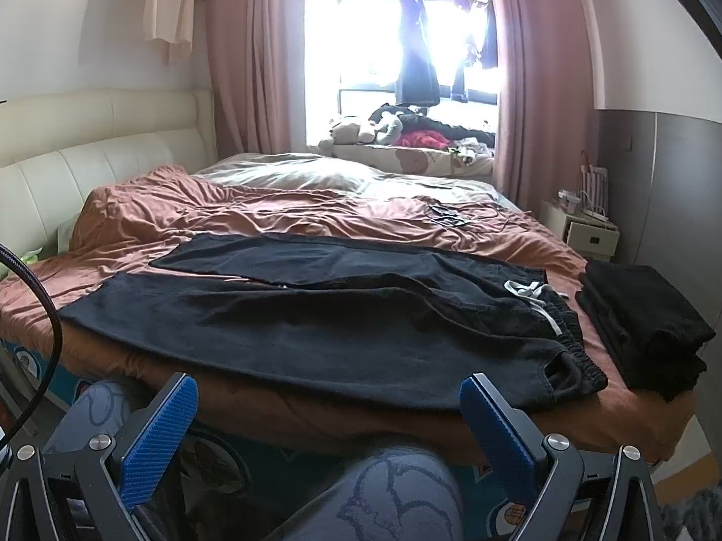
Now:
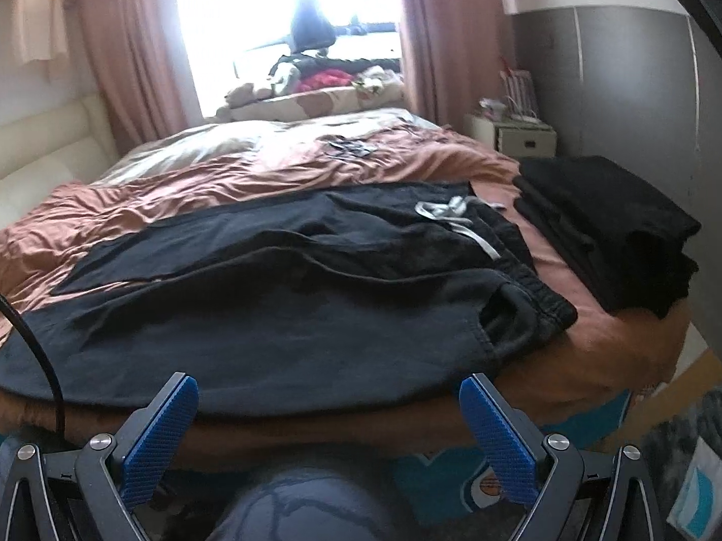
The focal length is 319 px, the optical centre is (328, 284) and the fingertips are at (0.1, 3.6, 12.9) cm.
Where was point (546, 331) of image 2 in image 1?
[586, 388]
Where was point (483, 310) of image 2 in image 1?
[547, 367]
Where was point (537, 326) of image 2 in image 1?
[581, 383]
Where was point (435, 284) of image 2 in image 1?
[517, 344]
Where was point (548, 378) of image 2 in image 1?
[579, 422]
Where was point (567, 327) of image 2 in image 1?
[599, 390]
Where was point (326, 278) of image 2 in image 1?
[441, 323]
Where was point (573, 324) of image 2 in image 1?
[603, 389]
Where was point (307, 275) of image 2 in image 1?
[425, 317]
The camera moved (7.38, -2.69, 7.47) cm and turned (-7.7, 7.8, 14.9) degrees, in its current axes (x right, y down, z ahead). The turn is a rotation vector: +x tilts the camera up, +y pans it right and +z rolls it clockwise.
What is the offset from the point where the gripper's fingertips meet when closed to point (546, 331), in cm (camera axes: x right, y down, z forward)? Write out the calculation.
In image 1: (586, 388)
Lens distortion: too large to triangulate
Depth ≈ 19.3 cm
Right of the camera ≈ 16.1 cm
Down from the camera ≈ 3.4 cm
From the fingertips = (right, down, depth) - fingertips = (16.1, 3.4, 19.3) - (0.1, 3.6, 12.9) = (16.0, -0.2, 6.4) cm
Between the fingers? no
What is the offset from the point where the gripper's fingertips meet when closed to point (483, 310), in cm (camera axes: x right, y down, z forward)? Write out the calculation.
In image 1: (547, 367)
Lens distortion: too large to triangulate
Depth ≈ 22.4 cm
Right of the camera ≈ 12.0 cm
Down from the camera ≈ 2.0 cm
From the fingertips = (right, down, depth) - fingertips = (12.0, 2.0, 22.4) - (0.1, 3.6, 12.9) = (11.9, -1.6, 9.5) cm
Between the fingers? no
